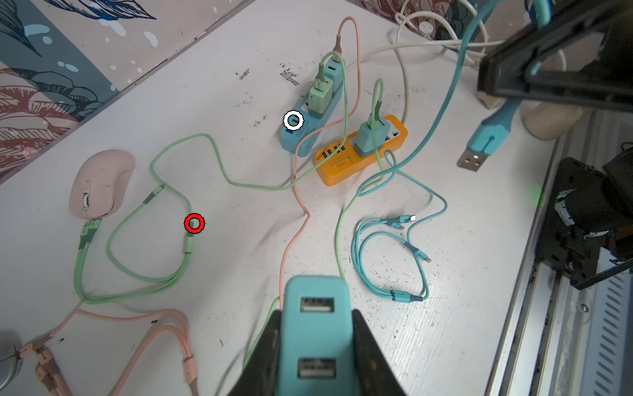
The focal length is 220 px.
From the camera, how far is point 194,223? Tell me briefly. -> About 12.9 in.
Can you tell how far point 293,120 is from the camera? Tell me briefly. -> Its depth is about 14.6 in.
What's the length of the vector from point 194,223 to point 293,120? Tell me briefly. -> The distance is about 8.5 in.
